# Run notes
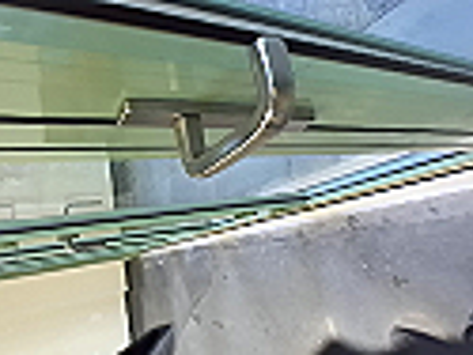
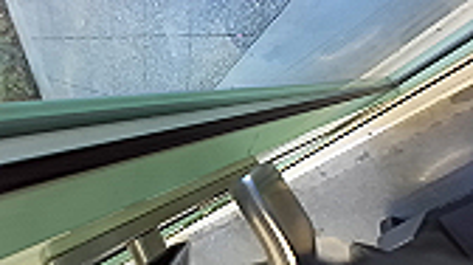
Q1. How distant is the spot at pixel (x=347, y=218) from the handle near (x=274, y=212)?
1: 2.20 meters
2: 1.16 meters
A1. 2

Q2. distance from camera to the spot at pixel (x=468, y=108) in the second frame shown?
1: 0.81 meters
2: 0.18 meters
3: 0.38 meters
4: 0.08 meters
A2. 1

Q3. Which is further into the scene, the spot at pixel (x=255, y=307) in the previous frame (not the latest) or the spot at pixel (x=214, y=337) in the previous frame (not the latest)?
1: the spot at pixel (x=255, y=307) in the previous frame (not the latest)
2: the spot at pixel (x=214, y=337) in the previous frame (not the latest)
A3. 2

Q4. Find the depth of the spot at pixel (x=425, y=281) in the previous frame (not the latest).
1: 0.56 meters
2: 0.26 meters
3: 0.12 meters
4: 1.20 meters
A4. 4

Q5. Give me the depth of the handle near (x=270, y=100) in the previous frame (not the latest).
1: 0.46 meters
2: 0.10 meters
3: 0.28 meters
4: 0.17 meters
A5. 4

